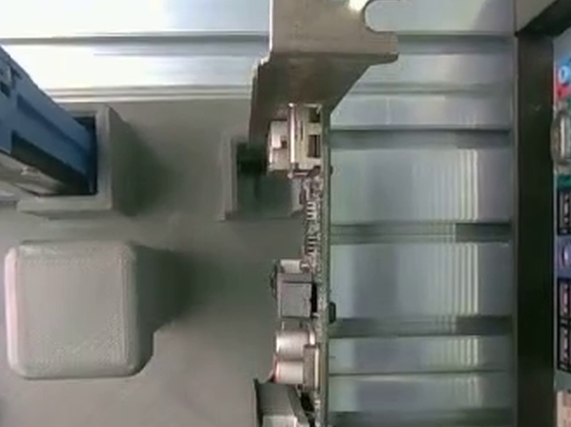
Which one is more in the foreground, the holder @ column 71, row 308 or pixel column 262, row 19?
the holder @ column 71, row 308
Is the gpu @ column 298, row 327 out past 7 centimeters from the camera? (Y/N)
Y
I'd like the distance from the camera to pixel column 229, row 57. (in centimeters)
29.2 centimeters
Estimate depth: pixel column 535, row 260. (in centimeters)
27.6 centimeters
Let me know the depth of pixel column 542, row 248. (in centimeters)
27.6 centimeters
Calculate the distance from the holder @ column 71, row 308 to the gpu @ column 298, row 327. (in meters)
0.050 meters
